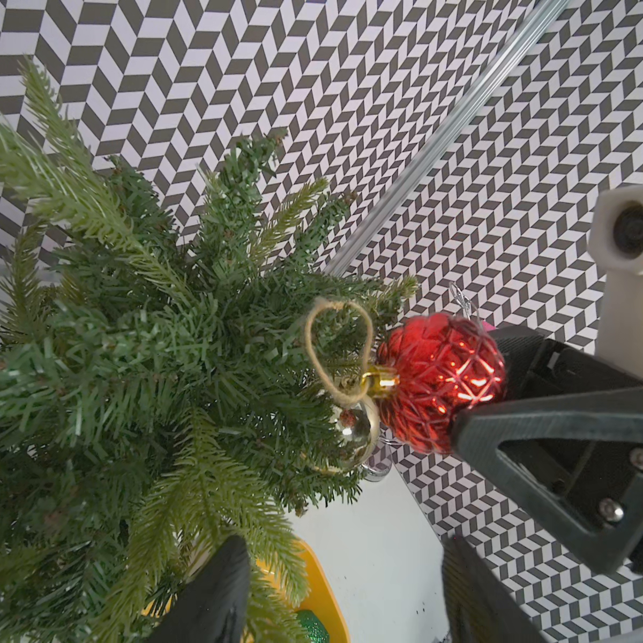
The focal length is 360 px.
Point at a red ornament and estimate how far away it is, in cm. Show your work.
Position in the image: (432, 384)
Opposite edges: (394, 385), (505, 381)
Apparent size = √((505 - 394)² + (385 - 381)²) = 111 px
True size ≈ 4.0 cm
Depth = focal length · true size / apparent size = 360 · 4.0 / 111 = 13.0 cm
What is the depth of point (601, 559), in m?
0.133
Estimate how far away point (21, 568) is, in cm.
16.9
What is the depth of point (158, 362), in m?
0.127
